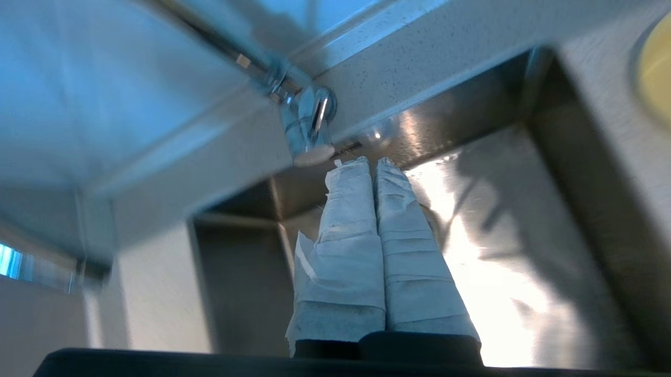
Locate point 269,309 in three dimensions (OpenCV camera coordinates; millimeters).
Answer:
(-113, 199, 560)

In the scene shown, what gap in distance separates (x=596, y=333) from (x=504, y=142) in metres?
0.295

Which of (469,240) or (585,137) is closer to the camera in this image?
(585,137)

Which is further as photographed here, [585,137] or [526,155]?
[526,155]

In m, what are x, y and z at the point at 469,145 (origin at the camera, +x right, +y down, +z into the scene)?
(0.216, -0.073, 0.550)

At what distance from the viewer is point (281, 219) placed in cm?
66.6

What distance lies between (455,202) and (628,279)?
235mm

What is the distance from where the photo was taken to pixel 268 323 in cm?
54.5

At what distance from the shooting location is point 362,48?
43.8 centimetres

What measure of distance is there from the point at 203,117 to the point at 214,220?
6.48 inches

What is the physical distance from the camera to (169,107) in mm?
467

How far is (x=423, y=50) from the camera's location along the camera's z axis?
1.346 feet

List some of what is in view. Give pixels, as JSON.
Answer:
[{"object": "bowl", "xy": [655, 78]}]

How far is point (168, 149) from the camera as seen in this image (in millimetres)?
548

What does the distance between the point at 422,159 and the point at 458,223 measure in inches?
4.81

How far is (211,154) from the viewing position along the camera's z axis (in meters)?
0.534

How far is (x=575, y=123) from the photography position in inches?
14.42
